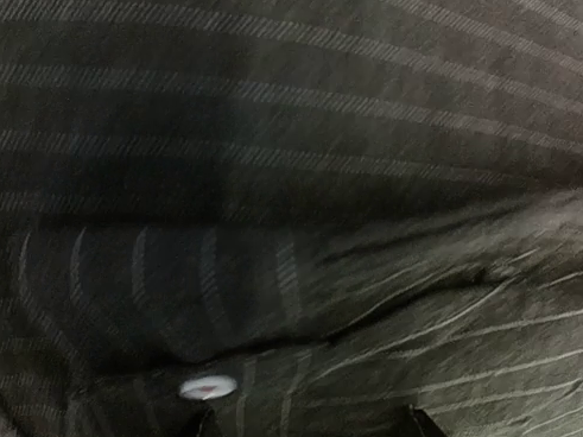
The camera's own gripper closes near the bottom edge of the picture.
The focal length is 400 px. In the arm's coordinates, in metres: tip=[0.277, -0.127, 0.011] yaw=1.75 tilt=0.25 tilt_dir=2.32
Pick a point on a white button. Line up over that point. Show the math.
White button: pixel (208, 386)
Spot straight below the gripper: (307, 427)
Offset right in the picture ~ -0.023 m
Offset up in the picture ~ 0.017 m
Picture right, in the arm's axes = (cos(yaw), sin(yaw)) = (cos(1.75), sin(1.75)) = (-0.178, 0.984)
Picture up, in the arm's axes = (-sin(yaw), cos(yaw)) = (-0.984, -0.178)
Move = offset right * picture right + offset up * picture up = -0.023 * (-0.178, 0.984) + 0.017 * (-0.984, -0.178) = (-0.013, -0.026) m
Goal = tip + move = (0.277, -0.127) + (-0.013, -0.026) = (0.264, -0.153) m
Distance to move = sqrt((-0.013)**2 + (-0.026)**2) = 0.029 m
Lined up already (within 0.02 m)? 0.029 >= 0.02, so no
